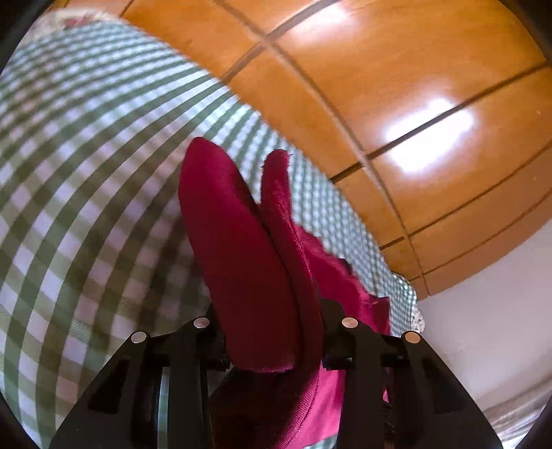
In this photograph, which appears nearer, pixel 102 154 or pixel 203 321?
pixel 203 321

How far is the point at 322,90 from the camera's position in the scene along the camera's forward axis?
394mm

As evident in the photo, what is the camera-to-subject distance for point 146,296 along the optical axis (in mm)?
120

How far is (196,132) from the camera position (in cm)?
23.3

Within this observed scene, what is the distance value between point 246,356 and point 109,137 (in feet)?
0.65

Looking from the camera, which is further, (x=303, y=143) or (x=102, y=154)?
(x=303, y=143)

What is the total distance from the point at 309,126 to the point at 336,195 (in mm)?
198

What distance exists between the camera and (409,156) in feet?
1.61

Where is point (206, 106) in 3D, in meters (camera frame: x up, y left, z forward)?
(0.188, 0.107, 0.270)

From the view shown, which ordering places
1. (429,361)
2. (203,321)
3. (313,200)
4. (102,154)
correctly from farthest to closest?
(313,200) > (102,154) > (203,321) > (429,361)

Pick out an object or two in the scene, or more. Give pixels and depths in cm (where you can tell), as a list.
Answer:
- white wall (490, 328)
- red garment (242, 242): 8.7 cm

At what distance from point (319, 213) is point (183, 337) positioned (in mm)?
384

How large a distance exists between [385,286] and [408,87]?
605mm

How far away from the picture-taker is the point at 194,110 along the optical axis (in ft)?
0.81

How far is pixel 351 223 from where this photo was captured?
558 millimetres

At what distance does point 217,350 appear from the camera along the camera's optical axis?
2.65 inches

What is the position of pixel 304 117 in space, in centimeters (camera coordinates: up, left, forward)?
(26.6, -6.4, 44.7)

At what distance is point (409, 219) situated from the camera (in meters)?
0.66
